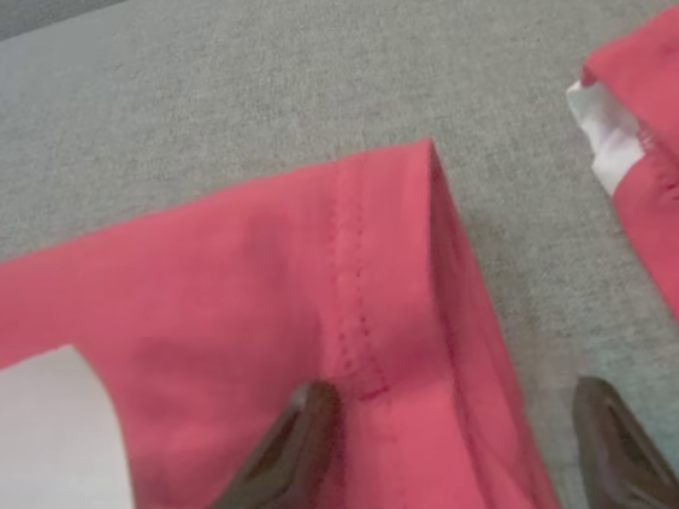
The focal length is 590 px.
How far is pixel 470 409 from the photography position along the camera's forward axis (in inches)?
3.54

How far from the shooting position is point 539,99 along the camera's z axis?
141mm

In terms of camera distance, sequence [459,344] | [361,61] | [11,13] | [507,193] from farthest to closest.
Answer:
[11,13]
[361,61]
[507,193]
[459,344]

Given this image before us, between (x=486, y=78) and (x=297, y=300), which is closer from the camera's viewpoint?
(x=297, y=300)

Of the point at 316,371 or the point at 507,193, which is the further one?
the point at 507,193

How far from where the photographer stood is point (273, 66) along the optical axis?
18.3 cm

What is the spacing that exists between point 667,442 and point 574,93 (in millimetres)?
81

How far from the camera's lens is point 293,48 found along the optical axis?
0.187m

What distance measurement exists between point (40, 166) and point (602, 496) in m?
0.170

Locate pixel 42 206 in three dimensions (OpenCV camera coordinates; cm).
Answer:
(-7.5, -1.1, 17.0)

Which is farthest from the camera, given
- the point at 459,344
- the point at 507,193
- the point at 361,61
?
the point at 361,61

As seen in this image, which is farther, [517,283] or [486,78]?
[486,78]

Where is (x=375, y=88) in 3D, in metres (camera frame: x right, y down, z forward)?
(0.010, -0.042, 0.161)

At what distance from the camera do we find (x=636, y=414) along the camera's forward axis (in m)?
0.087

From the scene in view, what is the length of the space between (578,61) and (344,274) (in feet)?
0.290

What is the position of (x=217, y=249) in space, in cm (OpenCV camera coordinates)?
(-2.1, 0.0, 11.0)

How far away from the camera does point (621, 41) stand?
0.116 metres

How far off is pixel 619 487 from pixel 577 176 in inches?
2.77

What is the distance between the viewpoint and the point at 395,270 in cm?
9.9

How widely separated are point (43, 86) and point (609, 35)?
0.585ft

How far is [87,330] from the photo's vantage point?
0.364ft

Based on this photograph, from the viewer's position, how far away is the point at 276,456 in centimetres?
8.8

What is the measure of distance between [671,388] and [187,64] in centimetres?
16.7
